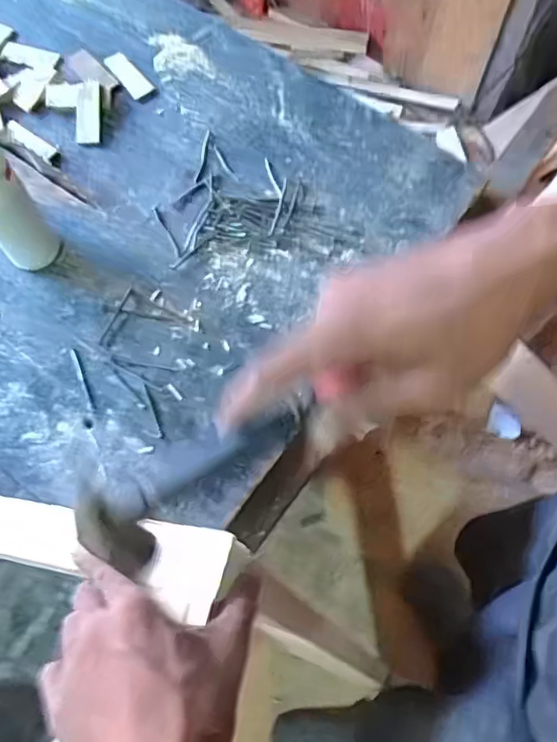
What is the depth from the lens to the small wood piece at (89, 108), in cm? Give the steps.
Opposite edges: (88, 80), (88, 145)
Actual size across the line of sight ≈ 7.6 cm
Size in the image = 145 − 80 = 65 px
Focal length ≈ 590 px
Distance = focal length × actual size ÷ size in the image = 590 × 7.6 ÷ 65 = 69.0 cm
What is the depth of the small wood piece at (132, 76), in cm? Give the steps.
Opposite edges: (111, 55), (148, 96)
Actual size across the line of sight ≈ 6.8 cm
Size in the image = √((148 − 111)² + (96 − 55)²) = 55 px
Distance = focal length × actual size ÷ size in the image = 590 × 6.8 ÷ 55 = 72.9 cm
